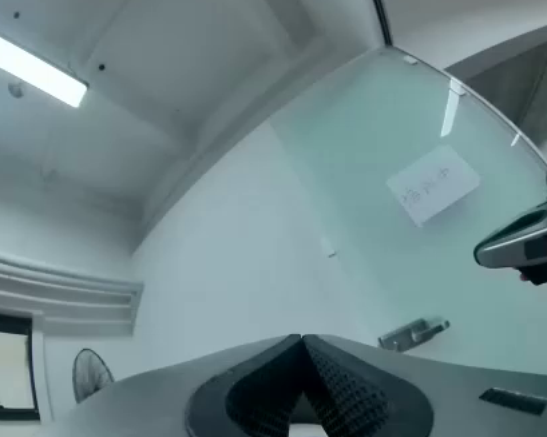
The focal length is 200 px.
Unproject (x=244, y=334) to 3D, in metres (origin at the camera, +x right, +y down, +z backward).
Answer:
(-0.169, 0.620, -0.982)

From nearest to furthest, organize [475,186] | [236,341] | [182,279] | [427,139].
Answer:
[475,186], [427,139], [236,341], [182,279]

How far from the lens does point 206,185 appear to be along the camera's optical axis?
5.454 ft

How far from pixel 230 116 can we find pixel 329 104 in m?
1.278

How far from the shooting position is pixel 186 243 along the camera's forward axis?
5.144 feet

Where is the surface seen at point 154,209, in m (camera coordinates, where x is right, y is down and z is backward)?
(-1.564, -0.141, -2.507)

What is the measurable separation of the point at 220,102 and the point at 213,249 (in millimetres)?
1705

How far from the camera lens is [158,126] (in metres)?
1.875

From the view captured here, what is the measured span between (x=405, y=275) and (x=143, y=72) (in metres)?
2.560

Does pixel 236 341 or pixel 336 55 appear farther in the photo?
pixel 336 55

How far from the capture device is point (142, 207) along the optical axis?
267.9cm

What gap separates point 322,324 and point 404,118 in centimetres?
103.5

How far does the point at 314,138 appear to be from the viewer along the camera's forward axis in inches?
43.34

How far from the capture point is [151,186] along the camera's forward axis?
2.509m

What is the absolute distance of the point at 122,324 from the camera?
70.42 inches

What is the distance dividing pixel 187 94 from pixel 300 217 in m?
1.901

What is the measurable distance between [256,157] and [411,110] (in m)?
0.986

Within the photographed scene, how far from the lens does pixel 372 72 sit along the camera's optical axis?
101.8 cm

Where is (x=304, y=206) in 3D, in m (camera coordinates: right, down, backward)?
(0.156, -0.063, -1.022)

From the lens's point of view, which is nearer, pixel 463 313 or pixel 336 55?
pixel 463 313

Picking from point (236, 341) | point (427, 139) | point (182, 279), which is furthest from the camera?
point (182, 279)

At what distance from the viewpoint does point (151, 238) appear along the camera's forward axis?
2.036m

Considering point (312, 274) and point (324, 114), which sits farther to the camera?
point (324, 114)
